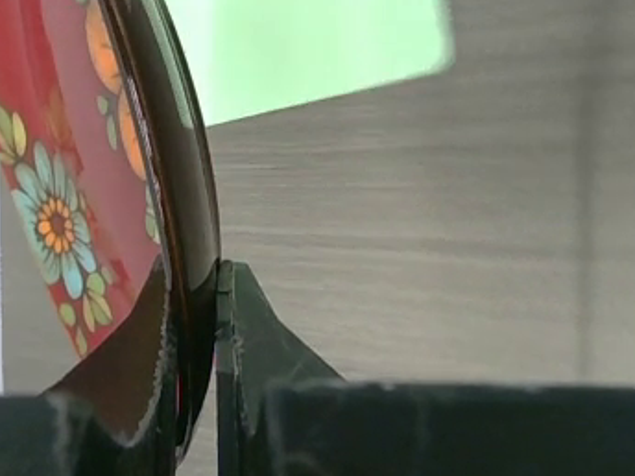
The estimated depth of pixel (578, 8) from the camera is 12.8 inches.
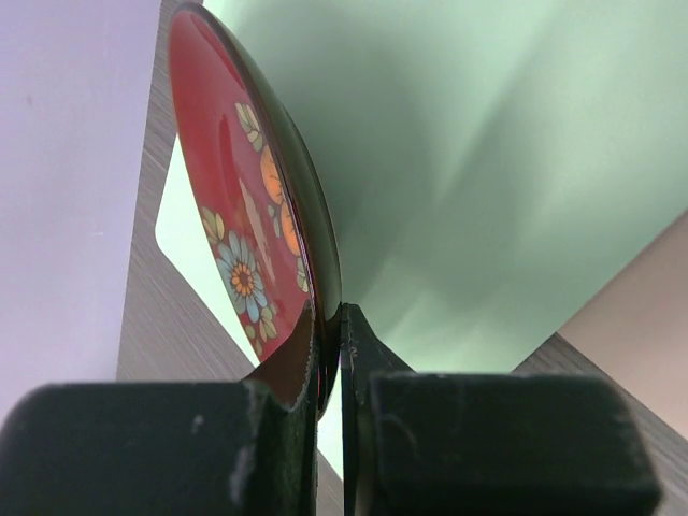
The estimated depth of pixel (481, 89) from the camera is 5.1 inches.
